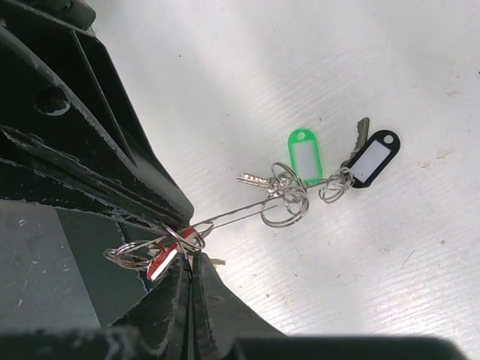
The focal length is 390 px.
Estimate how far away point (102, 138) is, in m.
0.114
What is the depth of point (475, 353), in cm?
25.9
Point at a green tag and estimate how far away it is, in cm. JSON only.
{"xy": [302, 140], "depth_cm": 30.8}
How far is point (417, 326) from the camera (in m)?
0.274
